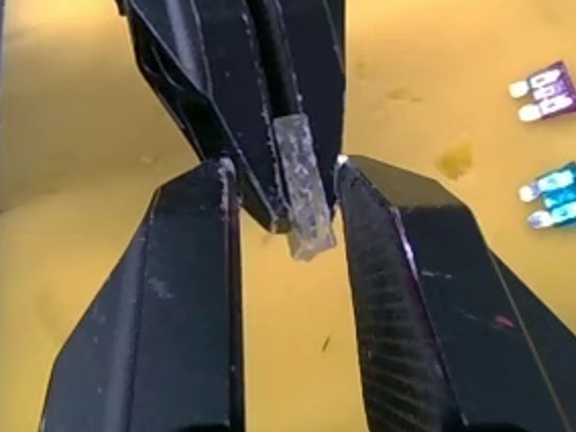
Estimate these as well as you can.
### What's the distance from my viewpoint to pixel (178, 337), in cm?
The camera is 6.6cm from pixel (178, 337).

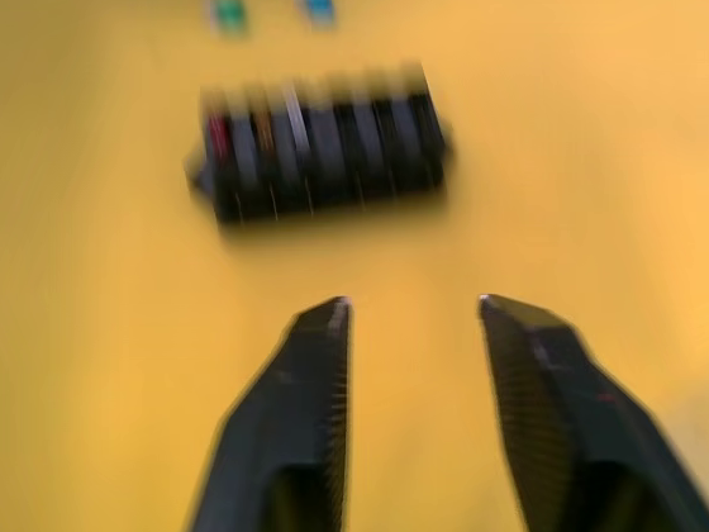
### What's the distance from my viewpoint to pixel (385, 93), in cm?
The camera is 21.1cm from pixel (385, 93).

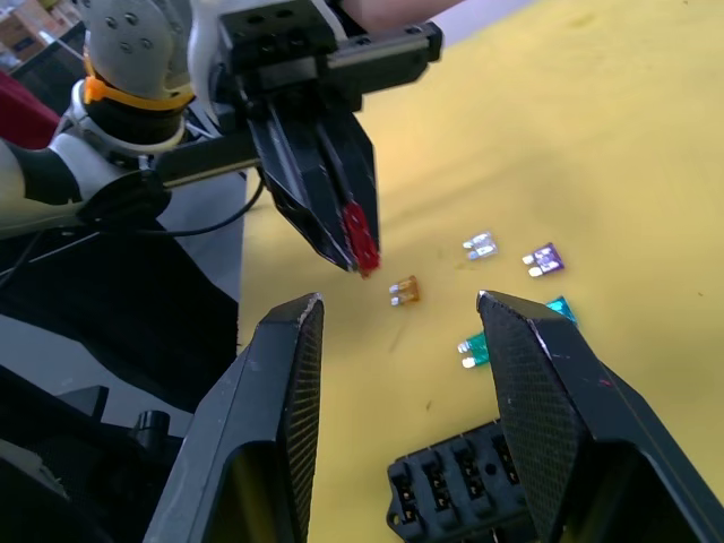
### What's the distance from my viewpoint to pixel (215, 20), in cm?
The camera is 15.6cm from pixel (215, 20).

